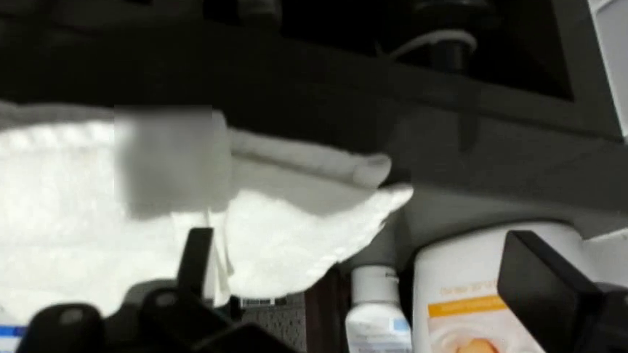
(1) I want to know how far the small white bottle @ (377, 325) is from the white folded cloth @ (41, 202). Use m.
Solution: Approx. 0.22 m
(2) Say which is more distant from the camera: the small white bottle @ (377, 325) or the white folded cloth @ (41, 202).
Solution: The small white bottle
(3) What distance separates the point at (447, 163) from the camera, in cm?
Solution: Approx. 22 cm
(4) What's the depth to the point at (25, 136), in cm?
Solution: Approx. 14 cm
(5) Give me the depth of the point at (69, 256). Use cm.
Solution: Approx. 19 cm
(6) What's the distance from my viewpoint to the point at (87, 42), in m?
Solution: Approx. 0.18 m
